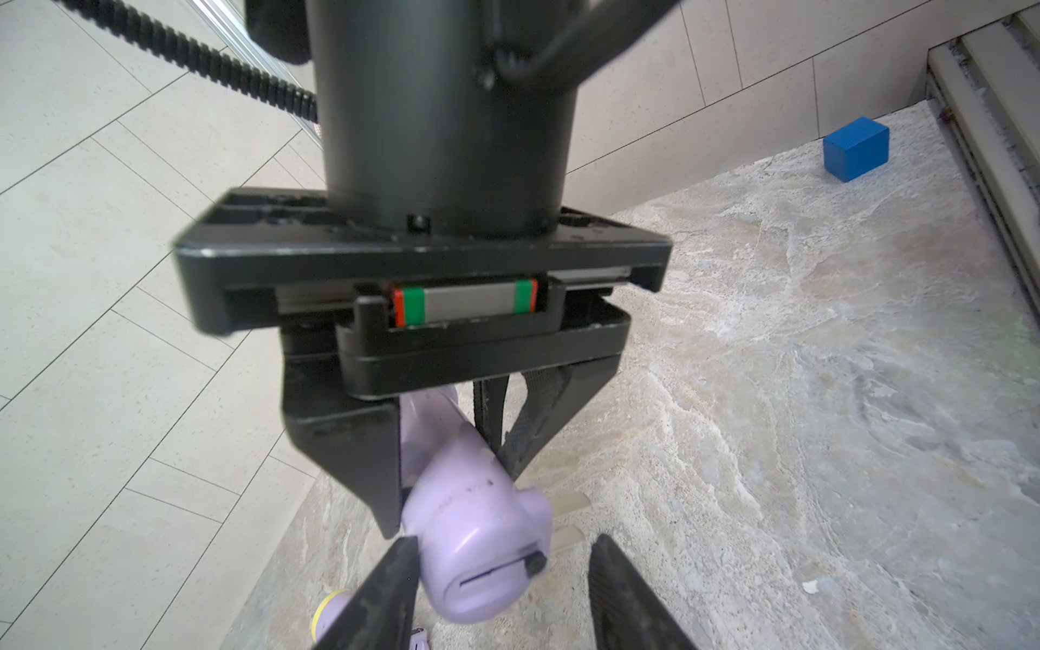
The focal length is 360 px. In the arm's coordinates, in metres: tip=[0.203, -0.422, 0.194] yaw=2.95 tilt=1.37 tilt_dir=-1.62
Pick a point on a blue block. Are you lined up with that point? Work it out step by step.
Blue block: at (857, 145)
Where the gripper would land if it went straight down: (514, 551)
Gap right in the image ≈ 0.241 m
Gap up in the image ≈ 0.278 m
Image right, in the arm's axes = (cos(yaw), sin(yaw)) = (cos(2.95), sin(2.95)) = (-0.982, 0.190)
Image up, in the arm's axes = (-sin(yaw), cos(yaw)) = (-0.190, -0.982)
Move = gap right * image right + gap up * image up = 0.241 * (-0.982, 0.190) + 0.278 * (-0.190, -0.982) = (-0.289, -0.227) m
Target = tip + move = (0.203, -0.422) + (-0.289, -0.227) = (-0.086, -0.649) m
Distance to move = sqrt((-0.289)^2 + (-0.227)^2) = 0.367 m
Lined up (within 0.02 m)? 0.367 >= 0.02, so no
